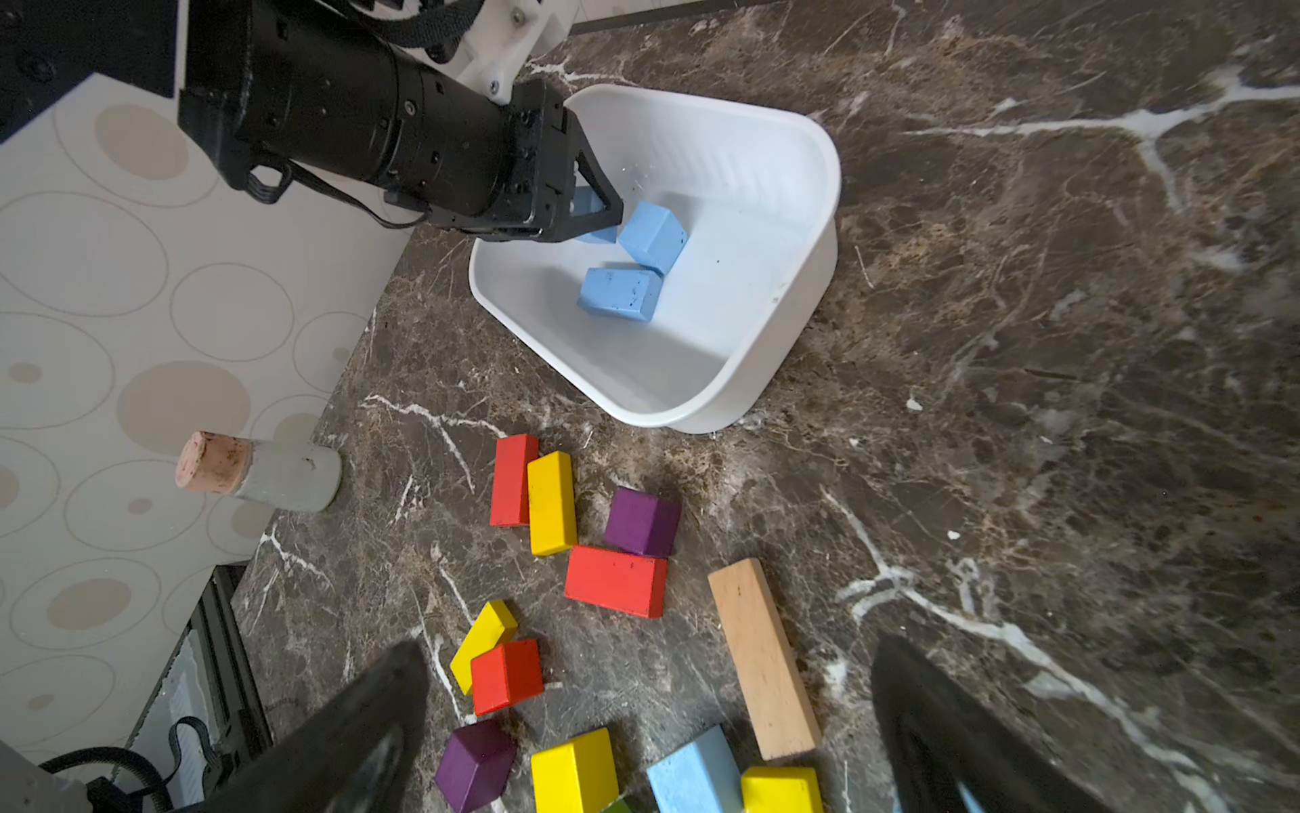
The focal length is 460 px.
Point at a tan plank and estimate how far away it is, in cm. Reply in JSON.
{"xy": [787, 730], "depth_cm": 19.6}
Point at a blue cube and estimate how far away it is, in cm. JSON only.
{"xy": [652, 238], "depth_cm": 29.5}
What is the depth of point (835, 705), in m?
0.202
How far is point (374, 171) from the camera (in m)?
0.197
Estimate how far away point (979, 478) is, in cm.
19.8
